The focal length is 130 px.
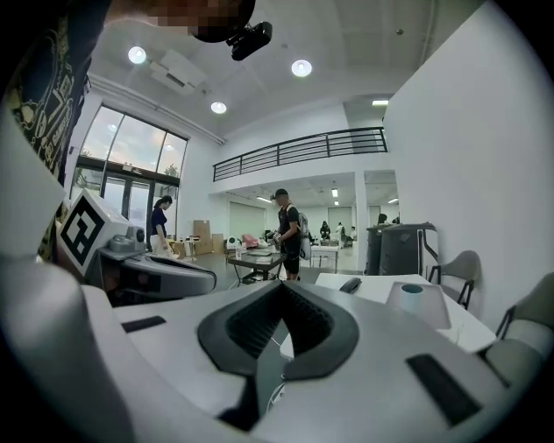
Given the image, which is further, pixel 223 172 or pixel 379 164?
pixel 223 172

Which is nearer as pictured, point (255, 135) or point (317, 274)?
point (317, 274)

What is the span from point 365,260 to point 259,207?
20.724 ft

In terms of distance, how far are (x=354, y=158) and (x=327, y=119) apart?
1.633 meters

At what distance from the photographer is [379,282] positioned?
24.85 inches

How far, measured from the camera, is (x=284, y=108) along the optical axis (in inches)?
141.74

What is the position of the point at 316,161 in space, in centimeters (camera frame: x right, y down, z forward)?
(101.3, -156.6, 317.3)

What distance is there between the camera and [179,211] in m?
4.091

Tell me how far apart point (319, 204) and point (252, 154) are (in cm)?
358.8

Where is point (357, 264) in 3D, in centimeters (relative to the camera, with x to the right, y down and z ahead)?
(183.5, 101.4, 268.8)

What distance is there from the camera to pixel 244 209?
7.022m

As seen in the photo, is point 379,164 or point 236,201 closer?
point 379,164

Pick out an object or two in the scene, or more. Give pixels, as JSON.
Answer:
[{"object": "cup", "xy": [409, 298]}]

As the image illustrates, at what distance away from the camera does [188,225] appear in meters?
4.357

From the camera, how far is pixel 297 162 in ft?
11.160

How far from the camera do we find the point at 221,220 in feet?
18.748

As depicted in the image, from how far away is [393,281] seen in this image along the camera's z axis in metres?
0.599

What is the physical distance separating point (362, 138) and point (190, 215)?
6069 mm
